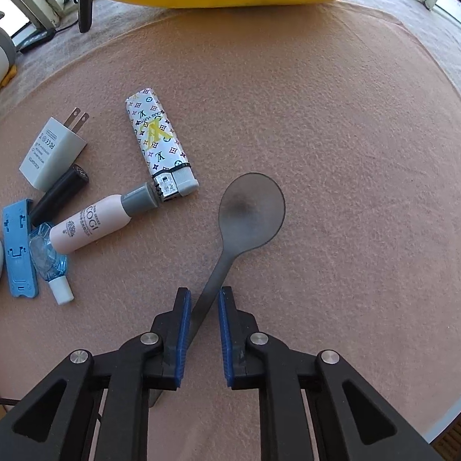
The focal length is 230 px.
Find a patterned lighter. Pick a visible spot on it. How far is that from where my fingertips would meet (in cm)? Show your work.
Where the fingertips would meet: at (206, 298), depth: about 12.9 cm
Patterned lighter: at (166, 159), depth: about 12.4 cm
Forward = object depth - fingertip depth = 12.4 - 12.9 = -0.5 cm
Right of the fingertips: about -2.2 cm
Down from the fingertips: about -7.9 cm
Total distance = sqrt(forward^2 + right^2 + down^2) = sqrt((-0.5)^2 + (-2.2)^2 + (-7.9)^2) = 8.2 cm
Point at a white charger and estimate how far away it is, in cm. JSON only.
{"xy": [56, 147], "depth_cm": 12.2}
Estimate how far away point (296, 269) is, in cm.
12.2
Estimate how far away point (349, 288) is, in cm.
11.7
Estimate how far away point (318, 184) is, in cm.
12.4
